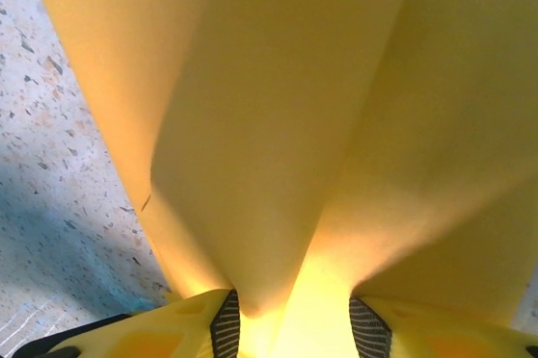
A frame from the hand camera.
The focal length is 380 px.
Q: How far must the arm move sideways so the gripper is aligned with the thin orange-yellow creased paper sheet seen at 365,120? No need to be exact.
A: It's 1 cm right.
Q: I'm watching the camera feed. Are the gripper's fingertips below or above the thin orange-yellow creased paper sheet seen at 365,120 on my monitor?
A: The gripper's fingertips appear below the thin orange-yellow creased paper sheet seen at 365,120 in the picture.
